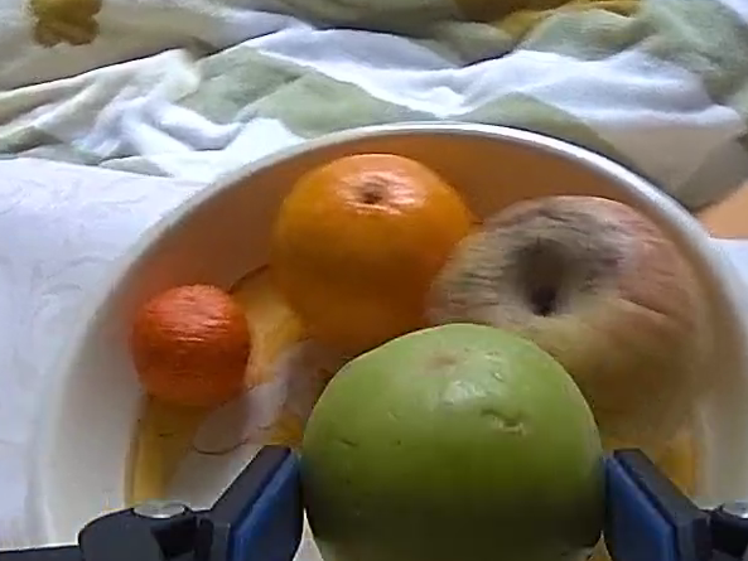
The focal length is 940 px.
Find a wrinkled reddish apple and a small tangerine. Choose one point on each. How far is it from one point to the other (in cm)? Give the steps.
Wrinkled reddish apple: pixel (585, 290), depth ≈ 21.1 cm
Small tangerine: pixel (191, 341), depth ≈ 25.3 cm
Gap in the image plane ≈ 10.3 cm
Depth gap = 25.3 - 21.1 = 4.2 cm
Distance = sqrt(gap in the image plane^2 + depth gap^2) = sqrt(10.3^2 + 4.2^2) = 11.1 cm
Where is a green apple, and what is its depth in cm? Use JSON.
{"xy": [453, 479], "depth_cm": 11.7}
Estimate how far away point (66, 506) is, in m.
0.23
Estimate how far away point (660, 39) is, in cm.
52.0
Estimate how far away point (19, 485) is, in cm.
26.7
